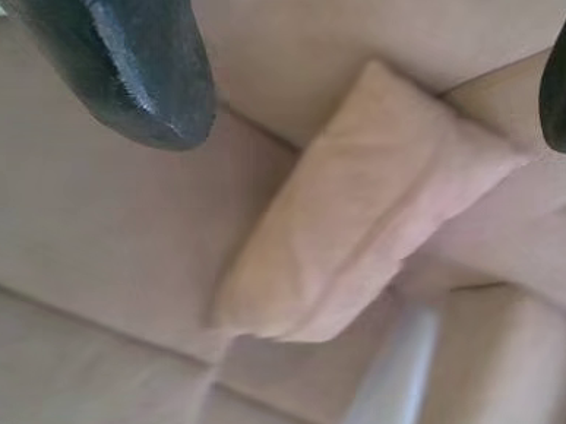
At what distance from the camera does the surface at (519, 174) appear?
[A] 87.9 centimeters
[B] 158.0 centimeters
A
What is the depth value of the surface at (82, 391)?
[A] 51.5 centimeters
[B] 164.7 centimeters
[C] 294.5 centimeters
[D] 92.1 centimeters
D
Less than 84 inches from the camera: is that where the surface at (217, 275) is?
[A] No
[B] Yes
B
